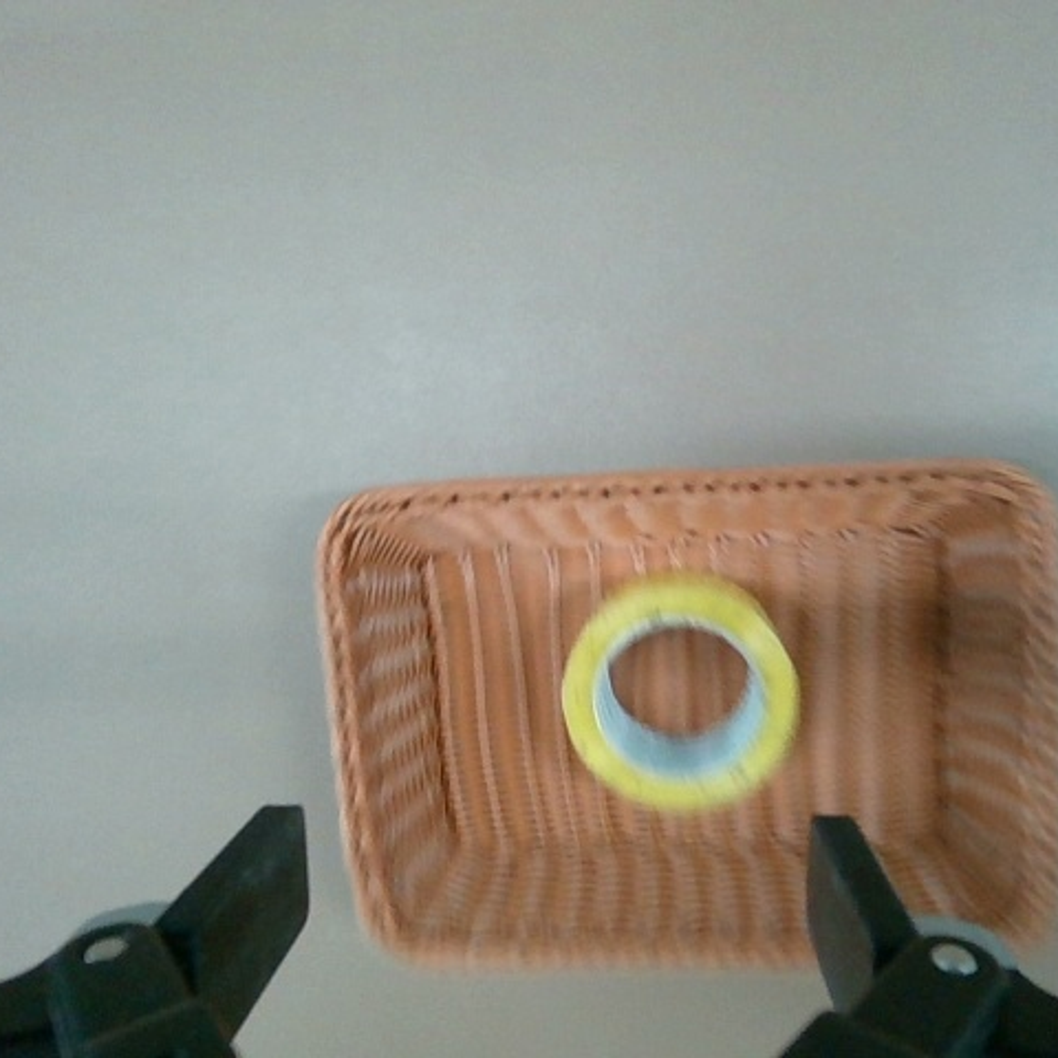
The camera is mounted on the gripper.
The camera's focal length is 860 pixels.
Is a small leftward camera yaw a good way to centre the brown basket located at (907, 578)?
1) yes
2) no

2

Would it be a mistake to say the brown basket located at (907, 578) is bigger than the yellow tape roll?
1) yes
2) no

2

